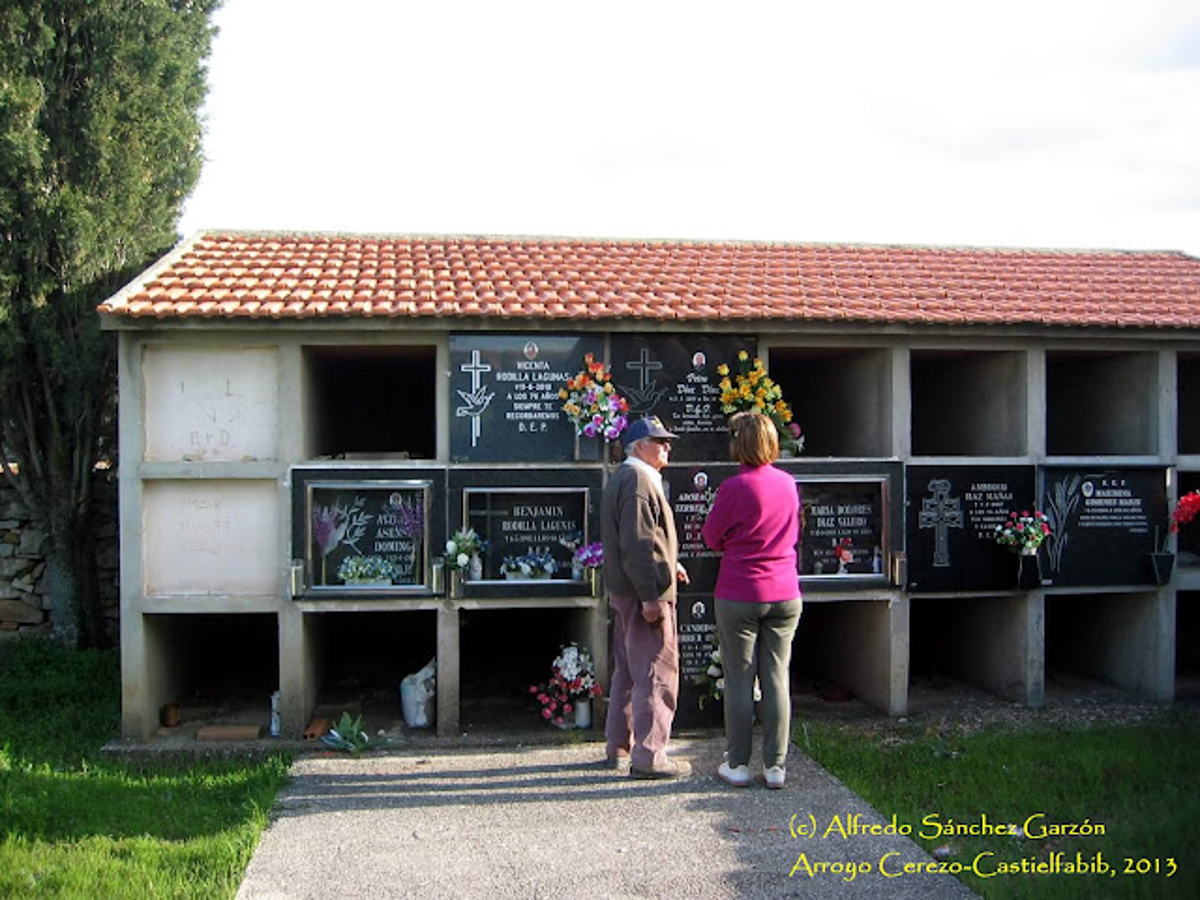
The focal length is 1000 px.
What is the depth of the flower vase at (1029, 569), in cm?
757.0
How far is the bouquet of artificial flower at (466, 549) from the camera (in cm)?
694.5
